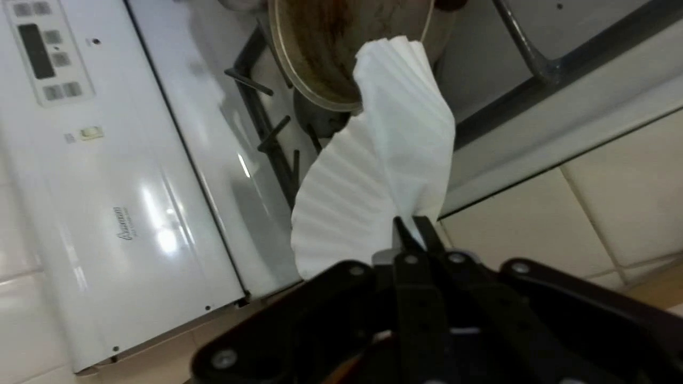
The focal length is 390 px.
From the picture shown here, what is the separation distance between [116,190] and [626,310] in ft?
1.523

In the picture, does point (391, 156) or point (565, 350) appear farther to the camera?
point (391, 156)

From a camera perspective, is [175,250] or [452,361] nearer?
[452,361]

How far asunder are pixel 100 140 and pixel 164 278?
0.562 feet

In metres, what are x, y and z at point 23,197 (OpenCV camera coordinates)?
(-0.335, 0.003, 0.410)

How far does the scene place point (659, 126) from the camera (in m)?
0.237

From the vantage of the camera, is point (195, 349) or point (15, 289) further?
point (195, 349)

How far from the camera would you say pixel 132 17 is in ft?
1.766

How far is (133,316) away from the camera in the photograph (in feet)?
1.330

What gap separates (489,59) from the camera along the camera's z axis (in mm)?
322

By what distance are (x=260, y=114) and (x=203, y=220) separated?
166mm

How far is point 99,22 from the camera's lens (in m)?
0.479

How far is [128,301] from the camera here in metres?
0.408

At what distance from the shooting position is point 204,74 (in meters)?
0.579

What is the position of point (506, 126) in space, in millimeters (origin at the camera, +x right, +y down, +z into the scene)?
(128, -54, 307)

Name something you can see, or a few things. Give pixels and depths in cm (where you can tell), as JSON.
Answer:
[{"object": "paper bowl", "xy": [368, 170]}, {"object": "silver saucepan", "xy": [325, 42], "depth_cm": 37.6}]

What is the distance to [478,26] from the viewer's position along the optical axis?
323 millimetres

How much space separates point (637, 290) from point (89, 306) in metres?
0.472
